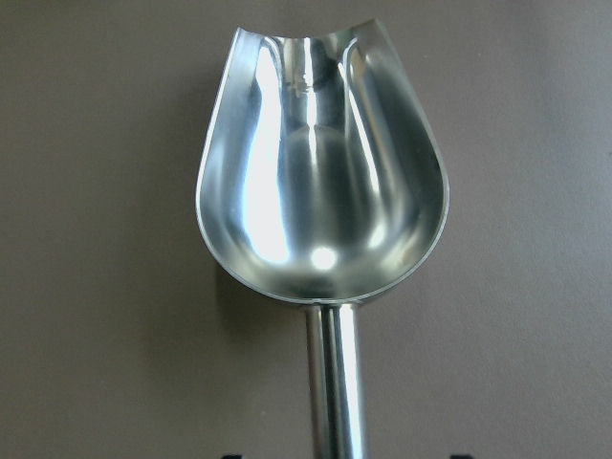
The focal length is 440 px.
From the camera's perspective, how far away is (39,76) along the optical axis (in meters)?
0.231

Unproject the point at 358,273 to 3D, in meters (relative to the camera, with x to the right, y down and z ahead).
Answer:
(0.020, 0.017, 0.171)

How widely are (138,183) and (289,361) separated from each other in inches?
4.39

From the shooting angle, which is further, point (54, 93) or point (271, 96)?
point (54, 93)

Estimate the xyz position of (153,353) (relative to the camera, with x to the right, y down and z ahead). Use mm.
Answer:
(-68, 56, 196)

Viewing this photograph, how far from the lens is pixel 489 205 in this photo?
20.6cm

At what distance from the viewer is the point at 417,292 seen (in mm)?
198

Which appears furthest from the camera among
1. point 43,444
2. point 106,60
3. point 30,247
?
point 106,60

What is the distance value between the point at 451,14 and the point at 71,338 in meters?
0.245

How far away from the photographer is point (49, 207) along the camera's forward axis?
0.701ft

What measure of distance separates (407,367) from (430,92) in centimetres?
13.3

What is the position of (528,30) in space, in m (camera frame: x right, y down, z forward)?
(0.114, -0.102, 0.227)

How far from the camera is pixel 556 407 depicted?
18.5cm

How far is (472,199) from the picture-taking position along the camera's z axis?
207 millimetres

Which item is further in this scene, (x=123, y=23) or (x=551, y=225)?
(x=123, y=23)

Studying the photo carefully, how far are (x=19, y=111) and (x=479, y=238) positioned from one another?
0.777 ft

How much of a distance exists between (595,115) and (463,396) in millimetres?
149

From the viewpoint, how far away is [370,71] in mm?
192

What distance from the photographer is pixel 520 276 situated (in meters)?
0.198

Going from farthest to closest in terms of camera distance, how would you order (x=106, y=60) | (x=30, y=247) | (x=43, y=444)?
1. (x=106, y=60)
2. (x=30, y=247)
3. (x=43, y=444)

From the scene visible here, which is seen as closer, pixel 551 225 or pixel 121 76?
pixel 551 225

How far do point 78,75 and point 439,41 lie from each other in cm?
18.7

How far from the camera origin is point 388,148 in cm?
18.1
